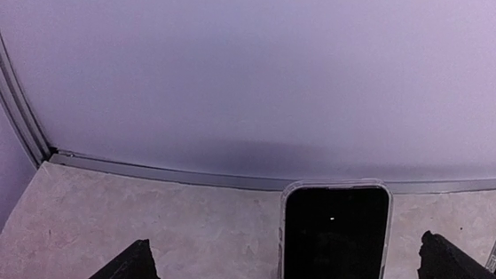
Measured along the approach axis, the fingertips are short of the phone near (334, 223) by 8 cm.
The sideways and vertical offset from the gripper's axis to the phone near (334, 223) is 3 cm to the right and 7 cm down.
